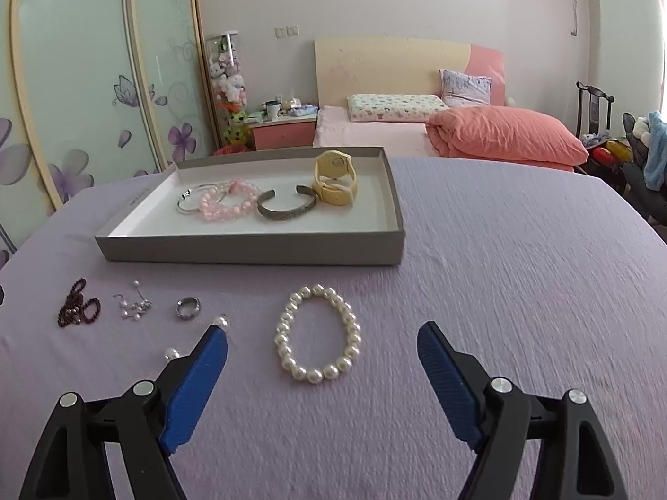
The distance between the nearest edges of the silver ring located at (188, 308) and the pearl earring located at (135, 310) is 28 millimeters.
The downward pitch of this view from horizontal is 39°.
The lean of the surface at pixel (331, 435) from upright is 90°.
